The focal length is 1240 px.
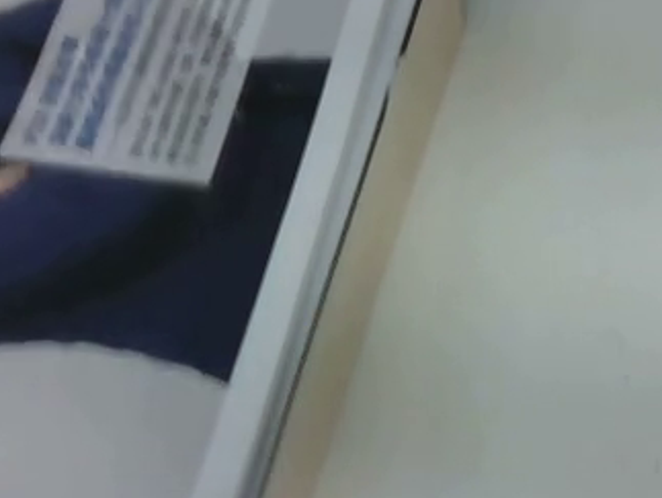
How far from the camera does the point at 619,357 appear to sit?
28.6cm

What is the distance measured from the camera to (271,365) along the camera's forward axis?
0.796 feet

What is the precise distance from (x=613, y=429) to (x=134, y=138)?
0.410ft

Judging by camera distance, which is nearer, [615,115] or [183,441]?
[183,441]

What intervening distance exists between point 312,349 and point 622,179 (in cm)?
10.0

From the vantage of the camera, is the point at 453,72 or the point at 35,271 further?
the point at 453,72

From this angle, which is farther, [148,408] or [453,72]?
[453,72]

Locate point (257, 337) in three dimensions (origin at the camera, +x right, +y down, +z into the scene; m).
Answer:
(-0.015, 0.018, 0.246)

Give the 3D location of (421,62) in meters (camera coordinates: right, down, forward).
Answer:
(0.022, -0.045, 0.308)

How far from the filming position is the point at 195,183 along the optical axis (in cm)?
26.8

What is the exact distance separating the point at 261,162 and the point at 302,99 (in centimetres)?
1.8

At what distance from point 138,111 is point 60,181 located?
2.4cm

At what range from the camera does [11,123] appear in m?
0.28

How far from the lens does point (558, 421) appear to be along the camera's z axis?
280 mm

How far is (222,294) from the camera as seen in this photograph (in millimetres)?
253

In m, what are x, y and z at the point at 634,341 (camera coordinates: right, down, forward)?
(0.070, 0.021, 0.288)

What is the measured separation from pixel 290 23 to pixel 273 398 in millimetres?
93

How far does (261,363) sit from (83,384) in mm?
36

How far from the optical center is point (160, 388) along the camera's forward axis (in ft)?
0.79

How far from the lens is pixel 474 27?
342 millimetres

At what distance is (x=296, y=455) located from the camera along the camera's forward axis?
258mm
